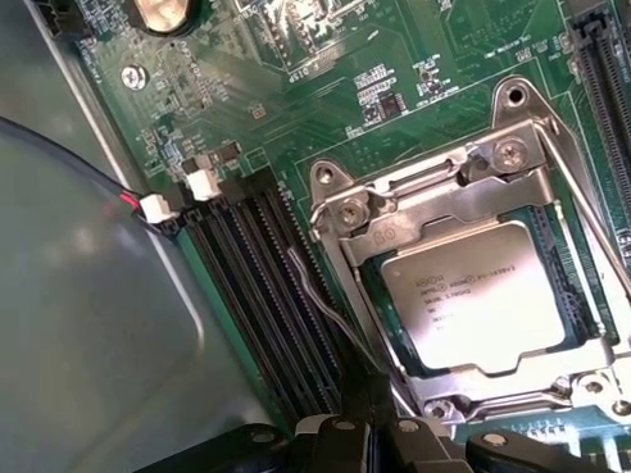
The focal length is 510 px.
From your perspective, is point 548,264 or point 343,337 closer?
point 548,264

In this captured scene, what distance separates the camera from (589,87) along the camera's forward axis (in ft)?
0.393

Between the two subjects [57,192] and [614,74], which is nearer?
[614,74]

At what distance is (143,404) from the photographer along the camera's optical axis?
0.153 meters

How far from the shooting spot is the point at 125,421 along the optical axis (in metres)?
0.146

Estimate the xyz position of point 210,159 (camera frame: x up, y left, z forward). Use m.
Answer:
(0.025, 0.034, 0.167)

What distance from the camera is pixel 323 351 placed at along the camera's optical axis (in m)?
0.174

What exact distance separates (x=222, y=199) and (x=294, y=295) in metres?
0.041

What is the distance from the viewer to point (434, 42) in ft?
0.430

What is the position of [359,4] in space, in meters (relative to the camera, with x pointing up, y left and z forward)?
(0.061, -0.012, 0.135)

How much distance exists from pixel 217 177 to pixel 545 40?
10.3 centimetres

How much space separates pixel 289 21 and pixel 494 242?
0.084 metres

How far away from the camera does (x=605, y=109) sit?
0.120 m

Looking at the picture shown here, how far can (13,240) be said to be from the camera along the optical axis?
135 millimetres

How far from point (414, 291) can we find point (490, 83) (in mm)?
60

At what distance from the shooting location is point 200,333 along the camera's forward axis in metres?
0.183

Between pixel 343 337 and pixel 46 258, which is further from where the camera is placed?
pixel 343 337
